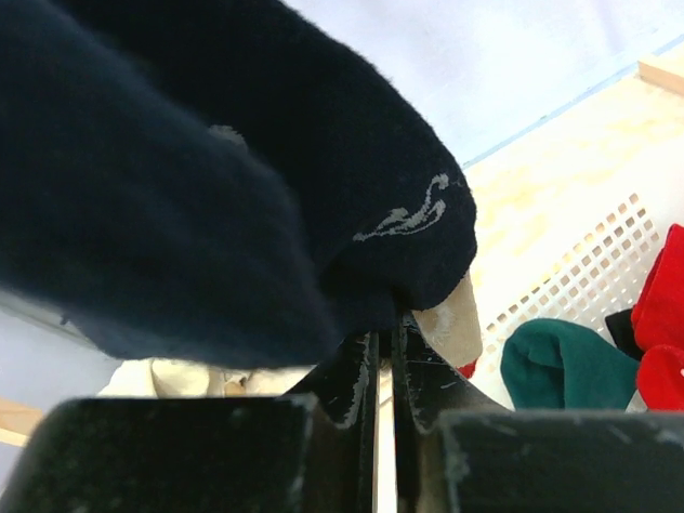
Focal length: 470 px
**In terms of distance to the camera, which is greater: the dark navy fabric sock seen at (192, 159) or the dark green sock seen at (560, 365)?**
The dark green sock, by depth.

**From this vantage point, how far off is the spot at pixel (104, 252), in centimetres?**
8.5 centimetres from the camera.

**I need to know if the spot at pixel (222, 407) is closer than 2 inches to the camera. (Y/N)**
Y.

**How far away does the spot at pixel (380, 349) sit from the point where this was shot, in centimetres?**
10.7 centimetres from the camera.

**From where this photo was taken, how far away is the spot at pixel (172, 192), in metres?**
Maybe 0.085 metres.

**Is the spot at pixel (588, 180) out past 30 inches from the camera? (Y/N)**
N.

